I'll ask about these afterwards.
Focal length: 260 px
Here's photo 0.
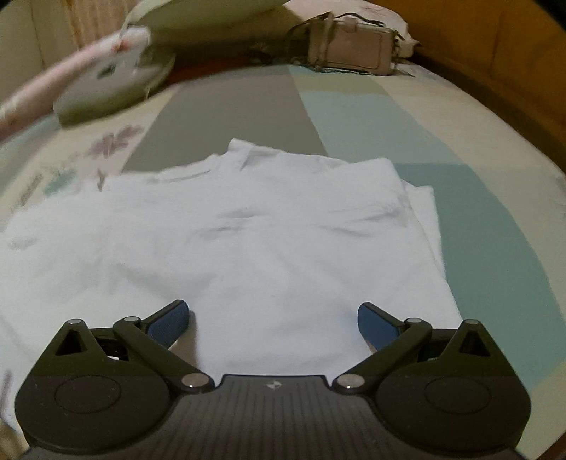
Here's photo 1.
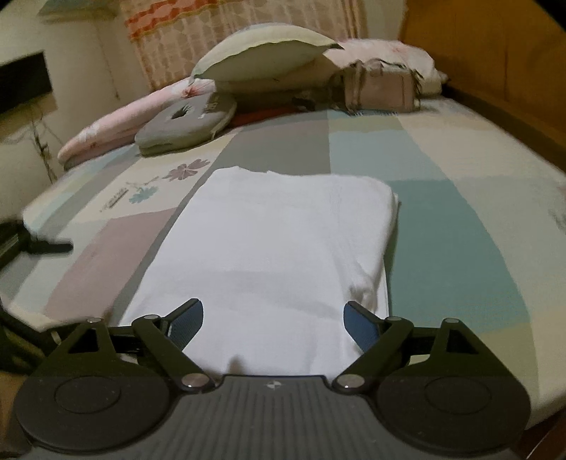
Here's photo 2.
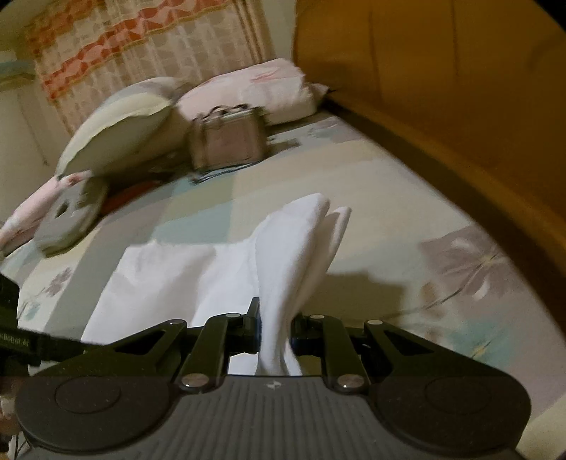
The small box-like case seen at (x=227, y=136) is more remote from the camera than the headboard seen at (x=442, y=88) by 337 millimeters.
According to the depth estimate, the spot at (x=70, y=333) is 327 millimeters from the camera.
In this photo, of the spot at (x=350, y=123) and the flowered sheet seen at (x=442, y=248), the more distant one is the spot at (x=350, y=123).
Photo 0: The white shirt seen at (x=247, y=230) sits 183 millimeters from the camera.
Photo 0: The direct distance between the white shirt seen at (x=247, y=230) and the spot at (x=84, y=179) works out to 270 millimeters.
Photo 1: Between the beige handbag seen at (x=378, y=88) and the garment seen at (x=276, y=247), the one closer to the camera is the garment.
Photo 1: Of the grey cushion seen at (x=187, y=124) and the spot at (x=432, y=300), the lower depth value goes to the spot at (x=432, y=300).
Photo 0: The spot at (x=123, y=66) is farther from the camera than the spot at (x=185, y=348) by 351 millimeters.
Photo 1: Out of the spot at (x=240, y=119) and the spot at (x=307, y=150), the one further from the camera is the spot at (x=240, y=119).
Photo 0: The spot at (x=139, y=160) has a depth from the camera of 300 millimeters.
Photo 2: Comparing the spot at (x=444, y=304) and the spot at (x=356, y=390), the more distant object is the spot at (x=444, y=304).
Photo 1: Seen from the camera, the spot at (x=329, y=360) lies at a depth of 162 millimeters.
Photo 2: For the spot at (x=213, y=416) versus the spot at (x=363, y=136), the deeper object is the spot at (x=363, y=136).
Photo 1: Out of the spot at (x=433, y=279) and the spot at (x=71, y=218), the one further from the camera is the spot at (x=71, y=218).
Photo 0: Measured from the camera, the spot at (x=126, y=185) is 227 millimeters away.
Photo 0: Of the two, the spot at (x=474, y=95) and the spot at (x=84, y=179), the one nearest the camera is the spot at (x=84, y=179).
